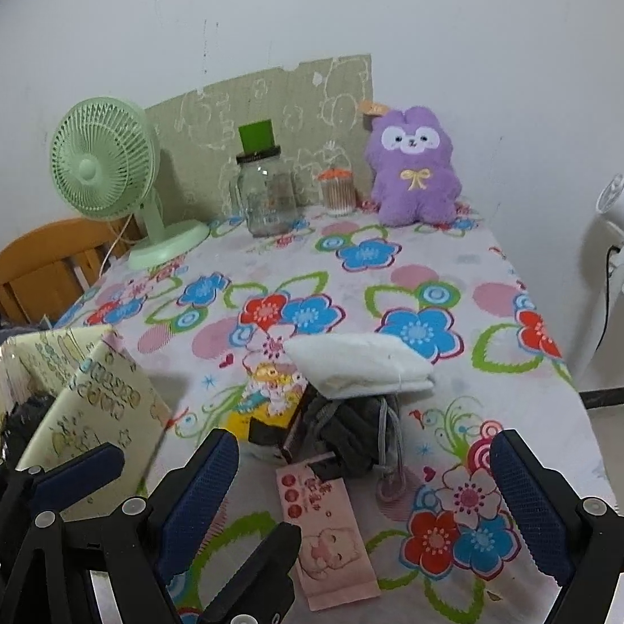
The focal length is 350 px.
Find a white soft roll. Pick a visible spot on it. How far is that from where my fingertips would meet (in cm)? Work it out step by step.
Where the fingertips would meet: at (365, 435), depth ≈ 12.9 cm
White soft roll: at (345, 366), depth ≈ 21.4 cm
Forward = object depth - fingertip depth = 21.4 - 12.9 = 8.5 cm
Right of the fingertips ≈ -1.2 cm
Down from the fingertips ≈ -2.0 cm
Straight-line distance = sqrt(forward^2 + right^2 + down^2) = sqrt(8.5^2 + (-1.2)^2 + (-2.0)^2) = 8.8 cm
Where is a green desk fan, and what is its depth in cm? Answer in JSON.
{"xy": [105, 151], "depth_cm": 35.1}
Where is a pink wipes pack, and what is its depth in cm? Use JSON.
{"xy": [336, 573], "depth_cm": 15.7}
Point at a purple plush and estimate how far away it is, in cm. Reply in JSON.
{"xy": [408, 151], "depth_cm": 47.2}
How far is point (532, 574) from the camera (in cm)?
14.5
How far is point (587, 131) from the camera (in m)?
0.49
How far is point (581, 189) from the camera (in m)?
0.57
